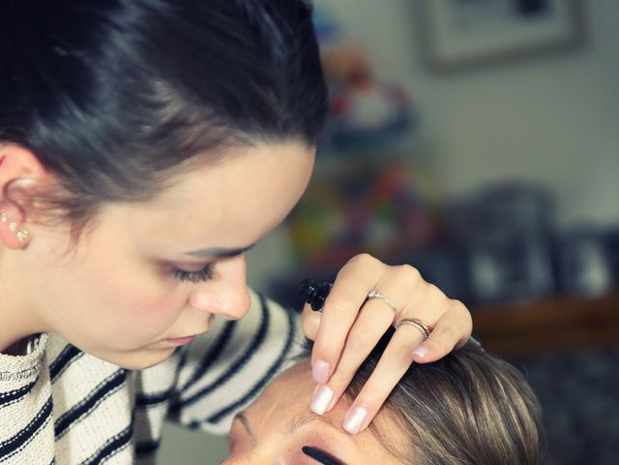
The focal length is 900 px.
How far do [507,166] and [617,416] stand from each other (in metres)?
0.93

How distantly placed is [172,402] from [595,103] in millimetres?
2290

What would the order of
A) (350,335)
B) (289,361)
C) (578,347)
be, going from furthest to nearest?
(578,347) > (289,361) > (350,335)

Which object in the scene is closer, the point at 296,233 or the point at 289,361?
the point at 289,361

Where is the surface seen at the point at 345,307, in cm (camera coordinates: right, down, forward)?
(4, 8, 102)

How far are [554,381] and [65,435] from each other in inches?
81.7

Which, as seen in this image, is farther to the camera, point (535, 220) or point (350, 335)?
point (535, 220)

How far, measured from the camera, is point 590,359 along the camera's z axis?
2.88m

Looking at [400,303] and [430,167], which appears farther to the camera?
[430,167]

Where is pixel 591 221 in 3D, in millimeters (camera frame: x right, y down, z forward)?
(982, -39, 3150)

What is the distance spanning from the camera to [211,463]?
86.2 inches

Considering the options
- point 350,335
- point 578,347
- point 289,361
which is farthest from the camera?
point 578,347

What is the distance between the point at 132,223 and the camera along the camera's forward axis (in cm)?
83

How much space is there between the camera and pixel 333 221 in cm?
310

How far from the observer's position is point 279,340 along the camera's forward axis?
131 cm

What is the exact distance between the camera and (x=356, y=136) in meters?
3.07

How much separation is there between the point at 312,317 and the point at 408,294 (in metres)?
0.12

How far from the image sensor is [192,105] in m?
0.79

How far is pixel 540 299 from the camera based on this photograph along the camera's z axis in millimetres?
2904

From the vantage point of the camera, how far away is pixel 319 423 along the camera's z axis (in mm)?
1024

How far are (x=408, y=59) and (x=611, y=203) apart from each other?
0.88 meters

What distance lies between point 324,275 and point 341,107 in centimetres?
58

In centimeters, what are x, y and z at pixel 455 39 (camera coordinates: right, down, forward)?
(52, -69, 322)
